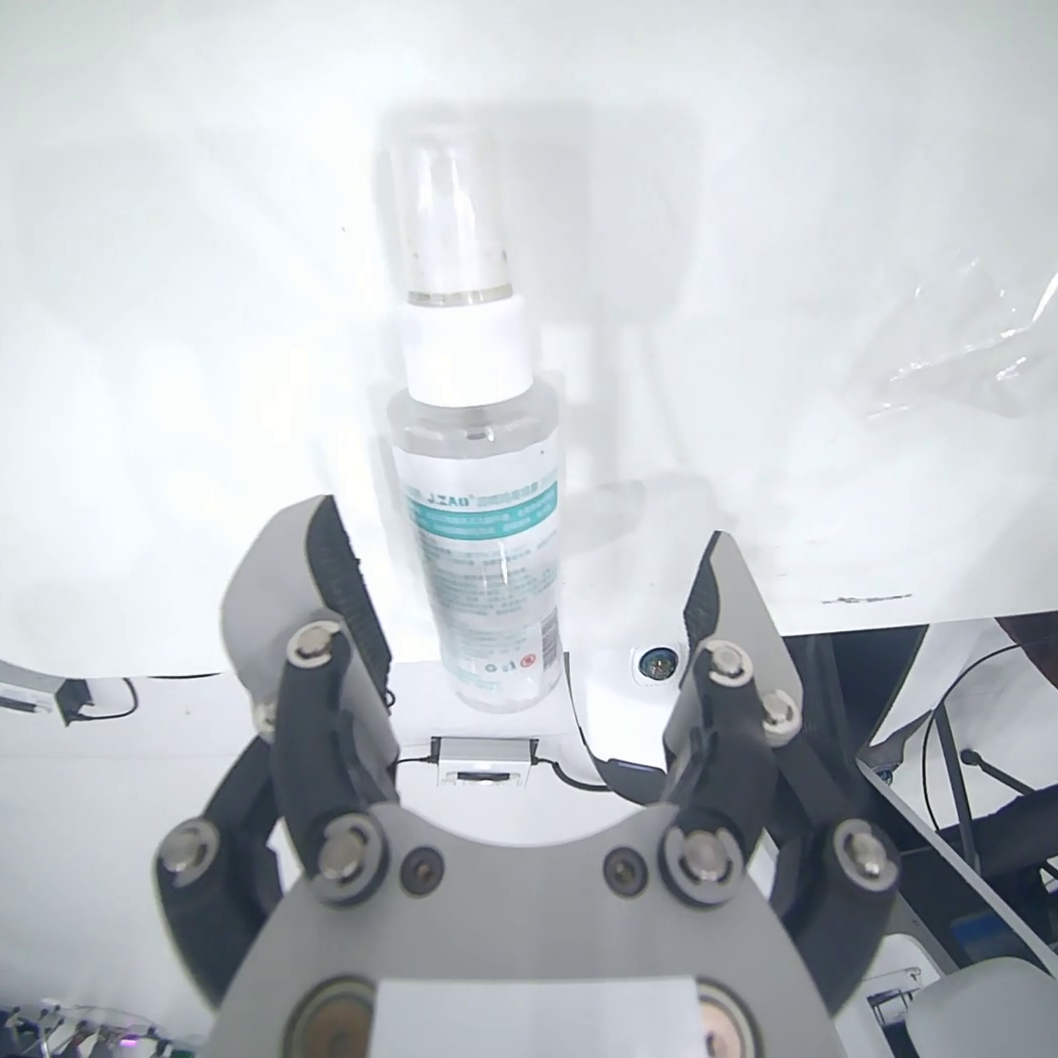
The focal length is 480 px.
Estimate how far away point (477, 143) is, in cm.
9.6
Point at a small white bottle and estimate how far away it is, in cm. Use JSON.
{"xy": [473, 424], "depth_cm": 9.9}
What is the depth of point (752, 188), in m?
0.104
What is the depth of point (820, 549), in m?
0.167
